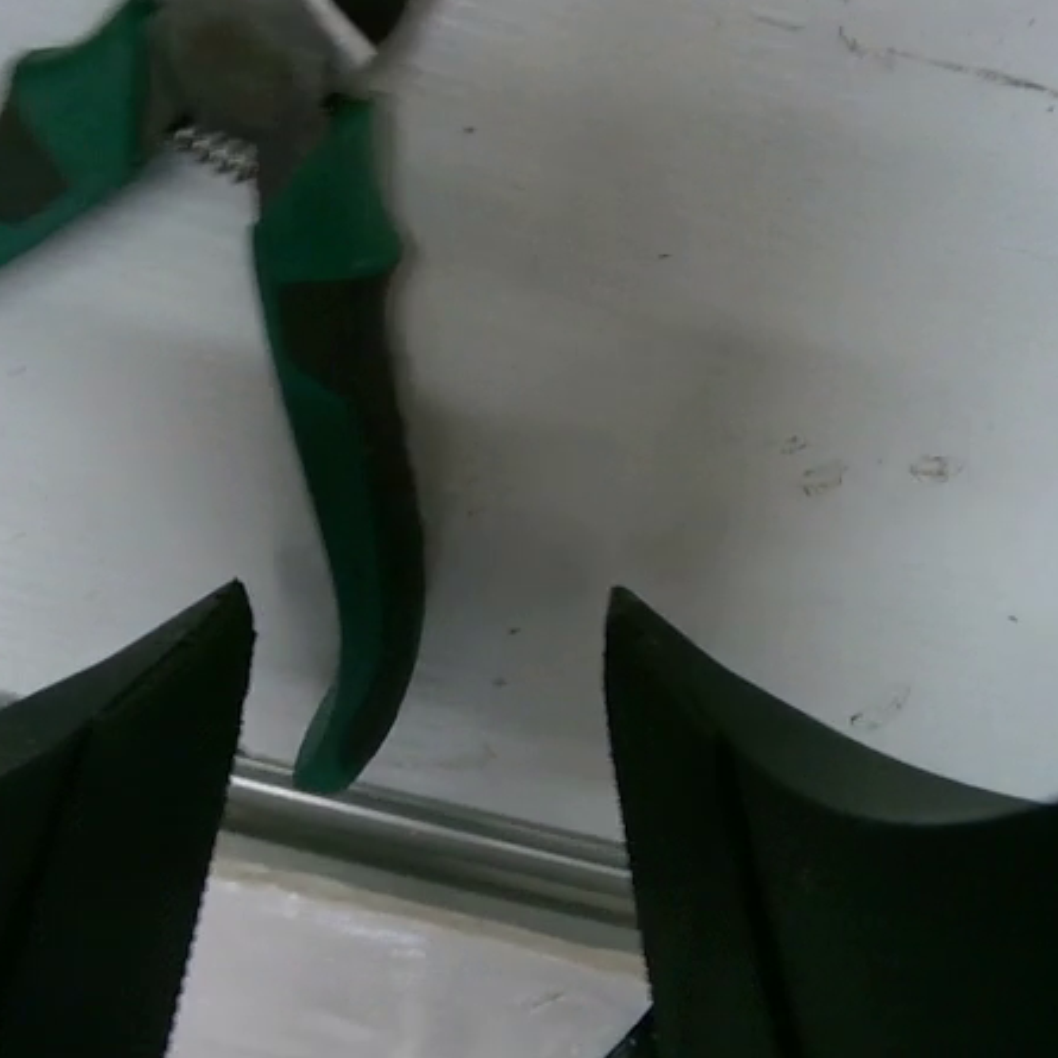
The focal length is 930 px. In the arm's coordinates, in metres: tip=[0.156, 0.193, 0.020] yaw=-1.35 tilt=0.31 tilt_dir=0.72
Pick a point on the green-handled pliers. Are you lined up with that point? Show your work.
Green-handled pliers: at (243, 46)
Going straight down, the gripper lands at: (431, 585)
Gap right in the picture ≈ -0.016 m
Gap up in the picture ≈ 0.084 m
Picture right, in the arm's axes = (cos(yaw), sin(yaw)) = (cos(-1.35), sin(-1.35)) = (0.219, -0.976)
Picture up, in the arm's axes = (-sin(yaw), cos(yaw)) = (0.976, 0.219)
Move = gap right * picture right + gap up * picture up = -0.016 * (0.219, -0.976) + 0.084 * (0.976, 0.219) = (0.078, 0.034) m
Goal = tip + move = (0.156, 0.193) + (0.078, 0.034) = (0.234, 0.227) m
Distance to move = sqrt(0.078^2 + 0.034^2) = 0.085 m
Lined up (within 0.02 m)? 0.085 >= 0.02, so no
